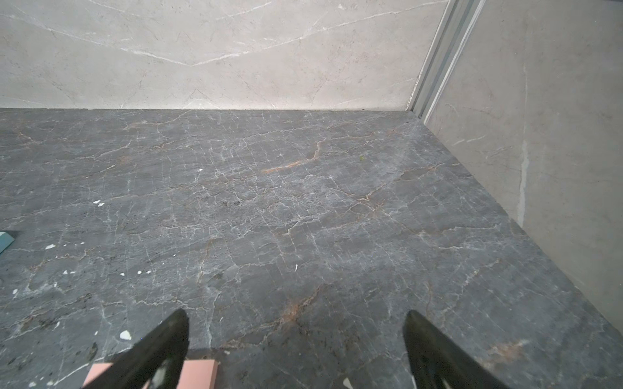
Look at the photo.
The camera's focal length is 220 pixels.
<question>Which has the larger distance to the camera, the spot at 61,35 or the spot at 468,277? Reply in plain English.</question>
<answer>The spot at 61,35 is farther.</answer>
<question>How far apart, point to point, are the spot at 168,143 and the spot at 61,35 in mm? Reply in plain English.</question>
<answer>About 236 mm.</answer>
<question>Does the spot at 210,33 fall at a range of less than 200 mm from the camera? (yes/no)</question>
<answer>No.</answer>
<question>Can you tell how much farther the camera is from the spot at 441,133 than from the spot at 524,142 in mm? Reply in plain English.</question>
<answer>Close to 124 mm.</answer>
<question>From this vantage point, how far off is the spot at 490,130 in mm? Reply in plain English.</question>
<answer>344 mm, roughly.</answer>
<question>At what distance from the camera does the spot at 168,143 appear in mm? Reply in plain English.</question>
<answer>320 mm or so.</answer>
